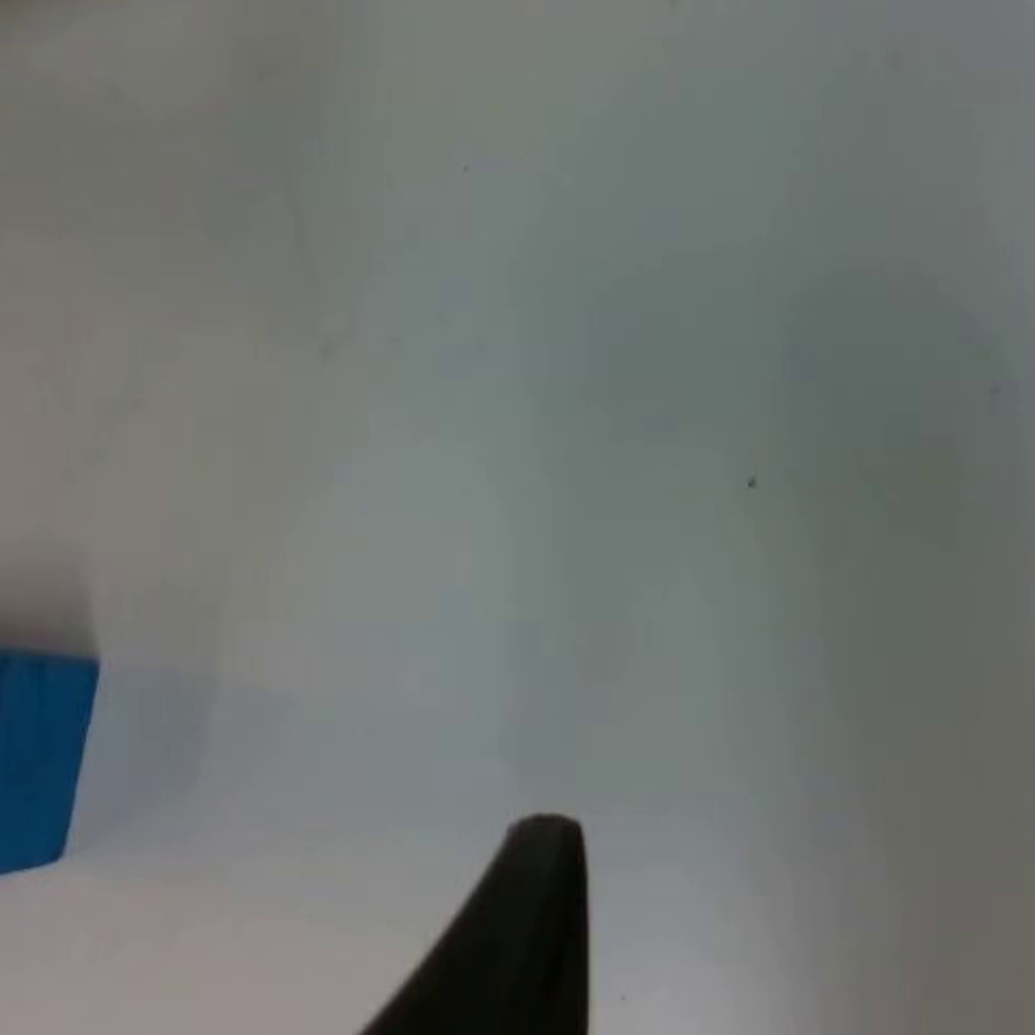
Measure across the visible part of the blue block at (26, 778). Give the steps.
True size: about 5.1 cm
Opposite edges: (26, 654), (26, 867)
Size in pixels = 867 - 654 = 213 px
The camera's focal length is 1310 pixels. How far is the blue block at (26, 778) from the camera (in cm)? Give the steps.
Depth = focal length * true size / size in pixels = 1310 * 5.1 / 213 = 31.4 cm
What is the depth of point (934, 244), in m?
0.34
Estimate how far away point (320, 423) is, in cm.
34.0
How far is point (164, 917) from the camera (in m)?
0.32
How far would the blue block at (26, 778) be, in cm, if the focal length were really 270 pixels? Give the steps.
Depth = focal length * true size / size in pixels = 270 * 5.1 / 213 = 6.5 cm
